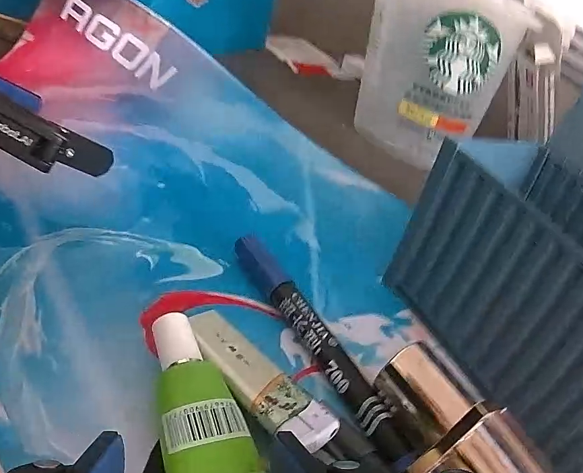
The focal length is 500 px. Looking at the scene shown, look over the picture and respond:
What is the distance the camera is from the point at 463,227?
239mm

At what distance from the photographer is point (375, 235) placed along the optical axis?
1.080ft

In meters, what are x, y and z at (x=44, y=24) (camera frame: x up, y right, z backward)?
(0.221, -0.229, -0.424)

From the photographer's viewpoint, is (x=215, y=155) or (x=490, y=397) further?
(x=215, y=155)

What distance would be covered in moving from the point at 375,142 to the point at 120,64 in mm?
244

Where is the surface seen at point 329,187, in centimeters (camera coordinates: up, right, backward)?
(3.6, 2.8, -36.5)

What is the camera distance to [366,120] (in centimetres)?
46.6

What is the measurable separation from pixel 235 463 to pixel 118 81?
1.273 feet

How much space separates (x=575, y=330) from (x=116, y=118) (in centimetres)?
34.7

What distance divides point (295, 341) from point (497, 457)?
11.0 centimetres

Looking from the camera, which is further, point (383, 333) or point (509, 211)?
point (383, 333)

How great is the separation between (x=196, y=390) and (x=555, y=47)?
417 mm

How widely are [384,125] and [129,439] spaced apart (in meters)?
0.36

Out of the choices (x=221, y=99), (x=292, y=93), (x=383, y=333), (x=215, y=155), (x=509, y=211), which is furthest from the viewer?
(x=292, y=93)

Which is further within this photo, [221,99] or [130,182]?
[221,99]

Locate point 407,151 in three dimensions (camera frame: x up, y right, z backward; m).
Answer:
(0.079, 0.107, -0.450)

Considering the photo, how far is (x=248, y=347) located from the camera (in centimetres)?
20.5

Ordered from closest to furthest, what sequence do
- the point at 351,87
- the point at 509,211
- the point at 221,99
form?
the point at 509,211
the point at 221,99
the point at 351,87

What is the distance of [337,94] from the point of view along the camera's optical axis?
0.56 m

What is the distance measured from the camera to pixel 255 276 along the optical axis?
10.03 inches

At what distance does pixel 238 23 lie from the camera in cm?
58.2

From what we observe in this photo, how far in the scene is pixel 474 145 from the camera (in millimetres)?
251

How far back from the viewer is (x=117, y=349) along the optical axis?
0.663ft
